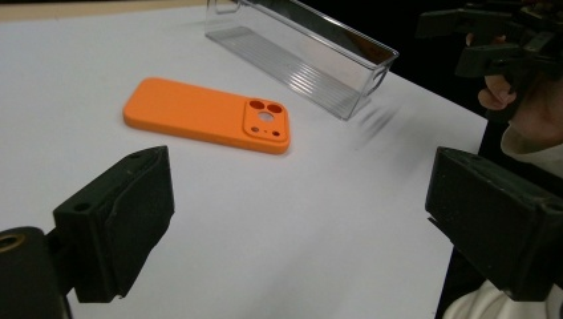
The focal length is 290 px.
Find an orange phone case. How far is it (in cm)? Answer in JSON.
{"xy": [173, 108], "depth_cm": 26.7}
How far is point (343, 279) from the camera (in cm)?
19.9
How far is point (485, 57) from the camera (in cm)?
22.8
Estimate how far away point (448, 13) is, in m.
0.29
